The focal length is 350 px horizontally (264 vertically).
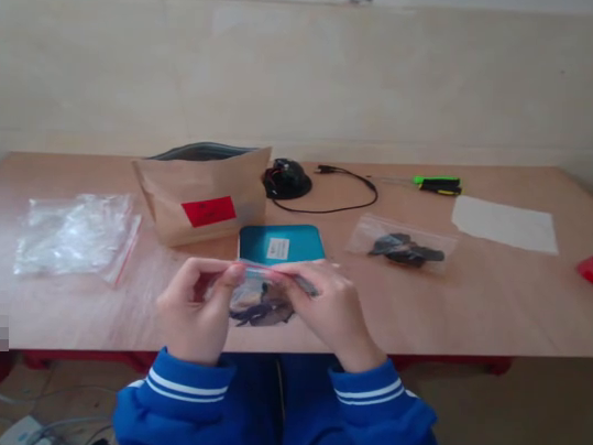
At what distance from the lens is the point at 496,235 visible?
2.084 ft

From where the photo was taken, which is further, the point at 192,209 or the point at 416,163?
the point at 416,163

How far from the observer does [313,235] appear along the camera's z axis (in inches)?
22.70

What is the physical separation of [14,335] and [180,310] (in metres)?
0.340

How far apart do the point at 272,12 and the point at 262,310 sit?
57.0 cm

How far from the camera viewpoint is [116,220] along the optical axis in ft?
1.855

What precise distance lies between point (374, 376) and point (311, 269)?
12.9 centimetres

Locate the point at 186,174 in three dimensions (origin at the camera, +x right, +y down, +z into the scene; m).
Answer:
(-0.132, -0.076, 0.412)

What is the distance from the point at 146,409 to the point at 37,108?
71.0 cm

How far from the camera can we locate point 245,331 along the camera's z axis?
1.508 ft

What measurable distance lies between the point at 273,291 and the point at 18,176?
0.636 m

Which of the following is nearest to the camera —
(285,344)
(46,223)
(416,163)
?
(285,344)

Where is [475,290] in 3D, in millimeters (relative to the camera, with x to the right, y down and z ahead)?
(266, 134, 546)

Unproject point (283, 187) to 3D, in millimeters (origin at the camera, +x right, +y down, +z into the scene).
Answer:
(-27, -90, 684)

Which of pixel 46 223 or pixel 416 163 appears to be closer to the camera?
pixel 46 223

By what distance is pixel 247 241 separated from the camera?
56.5cm

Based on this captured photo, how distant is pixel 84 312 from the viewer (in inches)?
18.16

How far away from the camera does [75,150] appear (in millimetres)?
722

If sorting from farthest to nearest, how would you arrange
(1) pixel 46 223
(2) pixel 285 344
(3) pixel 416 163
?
(3) pixel 416 163 > (1) pixel 46 223 > (2) pixel 285 344

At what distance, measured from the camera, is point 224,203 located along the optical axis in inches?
18.95

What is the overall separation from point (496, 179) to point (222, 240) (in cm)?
61.1

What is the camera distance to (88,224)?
1.803 ft
